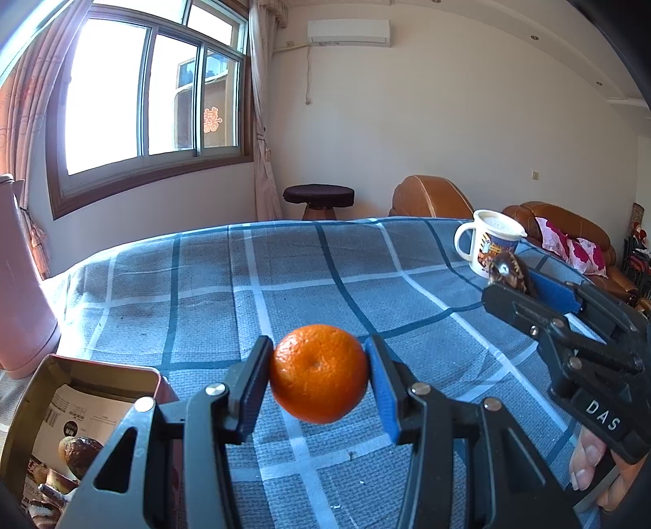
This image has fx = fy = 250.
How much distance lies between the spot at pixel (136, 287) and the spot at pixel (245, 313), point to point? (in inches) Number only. 6.2
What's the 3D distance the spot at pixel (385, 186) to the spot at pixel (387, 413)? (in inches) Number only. 97.4
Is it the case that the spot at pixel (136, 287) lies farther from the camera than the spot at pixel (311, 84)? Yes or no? No
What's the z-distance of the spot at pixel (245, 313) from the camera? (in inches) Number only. 10.1
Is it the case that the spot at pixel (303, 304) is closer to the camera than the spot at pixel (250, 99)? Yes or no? Yes
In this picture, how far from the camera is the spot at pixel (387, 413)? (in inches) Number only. 2.9
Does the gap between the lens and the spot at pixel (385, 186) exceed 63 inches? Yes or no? Yes
